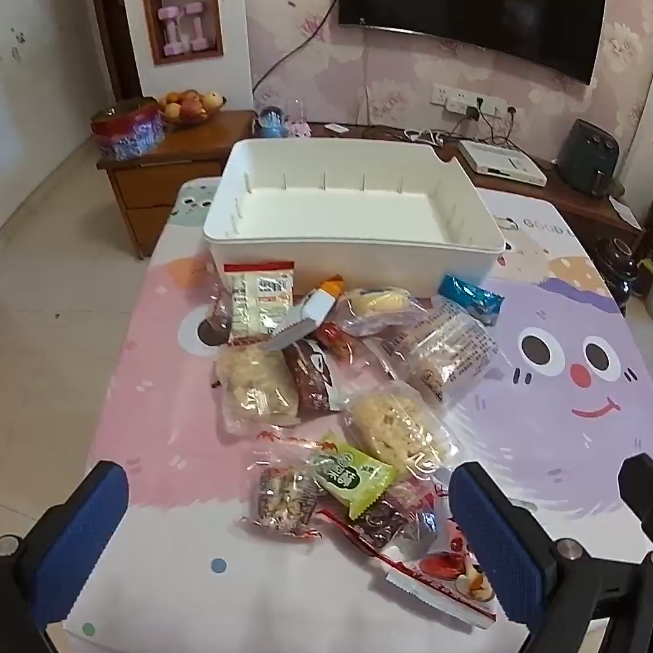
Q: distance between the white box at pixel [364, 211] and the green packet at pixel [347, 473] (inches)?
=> approximately 14.8 inches
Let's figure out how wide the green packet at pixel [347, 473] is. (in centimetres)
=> approximately 4.0 centimetres
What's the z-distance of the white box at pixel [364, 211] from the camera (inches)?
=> approximately 19.8 inches
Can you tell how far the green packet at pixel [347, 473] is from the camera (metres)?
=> approximately 0.276 metres
